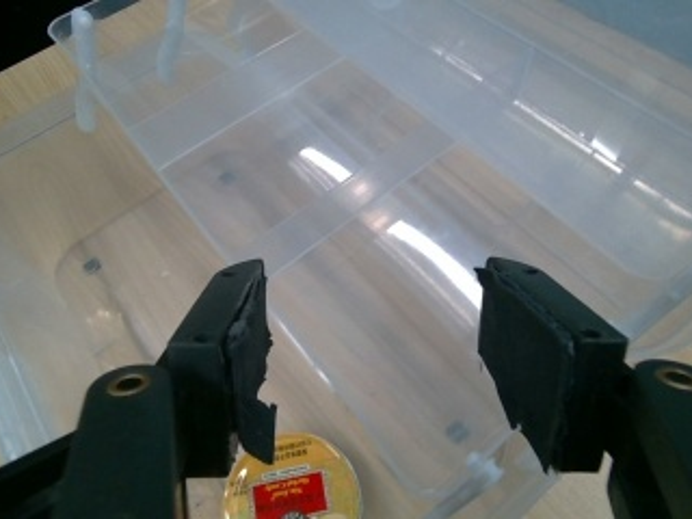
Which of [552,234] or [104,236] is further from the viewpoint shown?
[104,236]

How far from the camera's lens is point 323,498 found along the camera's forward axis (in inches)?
9.11

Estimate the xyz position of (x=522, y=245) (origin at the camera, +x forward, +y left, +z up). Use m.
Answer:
(0.315, -0.117, 0.009)

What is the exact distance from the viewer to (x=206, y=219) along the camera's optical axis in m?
0.339

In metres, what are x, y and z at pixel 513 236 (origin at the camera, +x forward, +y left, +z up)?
(0.319, -0.113, 0.015)

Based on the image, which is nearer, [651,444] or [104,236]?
[651,444]

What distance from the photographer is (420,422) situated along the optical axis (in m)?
0.271

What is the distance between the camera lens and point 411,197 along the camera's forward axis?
1.128ft

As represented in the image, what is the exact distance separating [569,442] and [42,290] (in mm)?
368

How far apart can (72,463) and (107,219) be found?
1.162 feet

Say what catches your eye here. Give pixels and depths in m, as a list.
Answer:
- tin (297, 487): 0.235 m

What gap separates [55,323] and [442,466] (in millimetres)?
272

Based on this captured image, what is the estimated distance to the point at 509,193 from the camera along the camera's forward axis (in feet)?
1.103

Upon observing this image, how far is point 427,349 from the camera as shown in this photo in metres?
0.292

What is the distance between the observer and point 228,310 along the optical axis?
7.9 centimetres

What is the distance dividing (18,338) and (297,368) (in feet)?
0.490

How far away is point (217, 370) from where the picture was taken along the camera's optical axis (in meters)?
0.069
